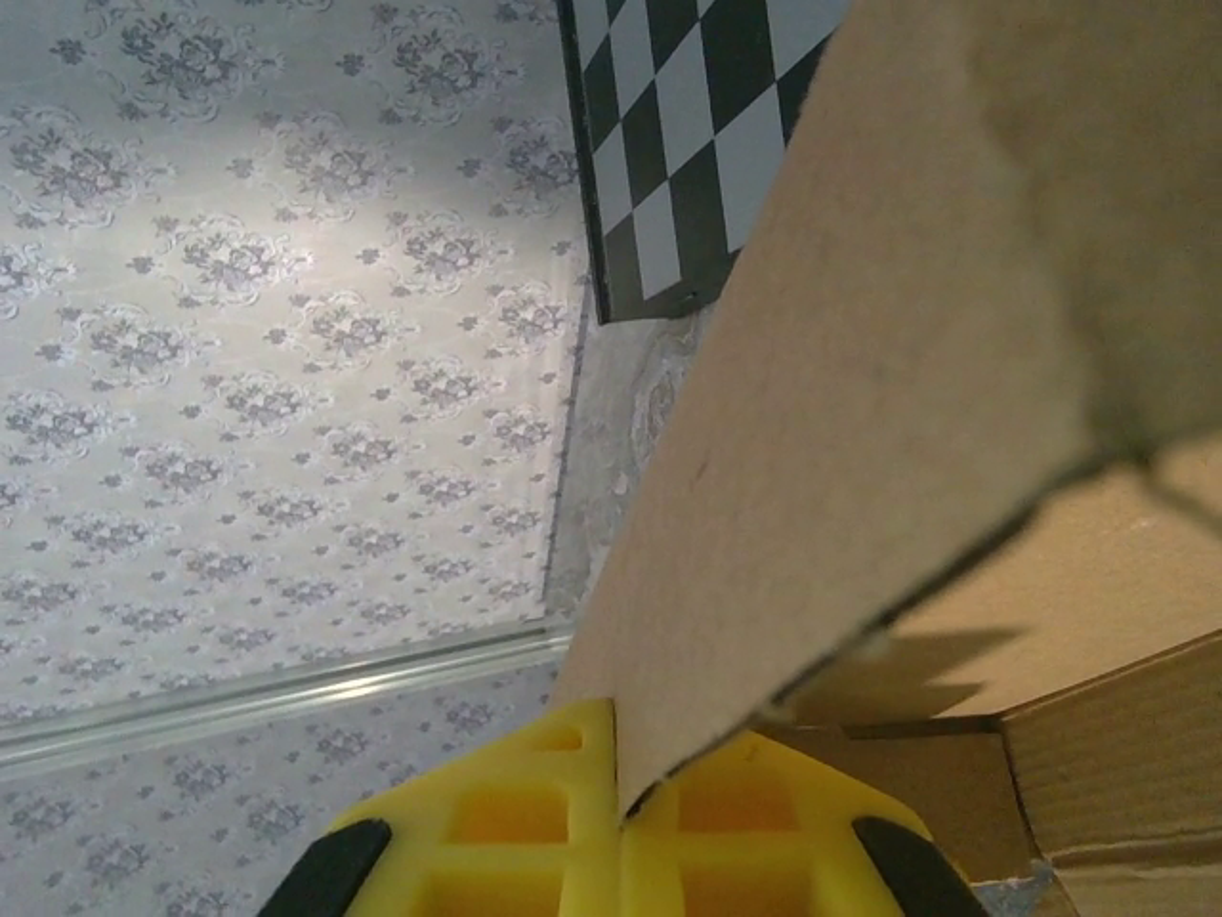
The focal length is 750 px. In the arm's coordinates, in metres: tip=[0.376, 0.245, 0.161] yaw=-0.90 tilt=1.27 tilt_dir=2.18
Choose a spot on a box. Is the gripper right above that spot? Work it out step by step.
Box: at (995, 612)
Going straight down, the gripper lands at: (1213, 595)
Offset right in the picture ≈ -0.027 m
Offset up in the picture ≈ -0.016 m
Picture right, in the arm's axes = (cos(yaw), sin(yaw)) = (cos(-0.90), sin(-0.90)) = (0.622, -0.783)
Picture up, in the arm's axes = (-sin(yaw), cos(yaw)) = (0.783, 0.622)
Move = offset right * picture right + offset up * picture up = -0.027 * (0.622, -0.783) + (-0.016) * (0.783, 0.622) = (-0.029, 0.011) m
New position = tip + move = (0.376, 0.245) + (-0.029, 0.011) = (0.347, 0.256) m
Distance to move = sqrt((-0.029)^2 + 0.011^2) = 0.031 m
Lined up (within 0.02 m)? 0.031 >= 0.02, so no
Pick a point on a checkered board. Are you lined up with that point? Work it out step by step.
Checkered board: at (684, 86)
Going straight down, the gripper lands at: (1213, 595)
Offset right in the picture ≈ -0.206 m
Offset up in the picture ≈ 0.093 m
Picture right, in the arm's axes = (cos(yaw), sin(yaw)) = (cos(-0.90), sin(-0.90)) = (0.622, -0.783)
Picture up, in the arm's axes = (-sin(yaw), cos(yaw)) = (0.783, 0.622)
Move = offset right * picture right + offset up * picture up = -0.206 * (0.622, -0.783) + 0.093 * (0.783, 0.622) = (-0.055, 0.219) m
New position = tip + move = (0.376, 0.245) + (-0.055, 0.219) = (0.321, 0.464) m
Distance to move = sqrt((-0.055)^2 + 0.219^2) = 0.226 m
Lined up (within 0.02 m)? 0.226 >= 0.02, so no
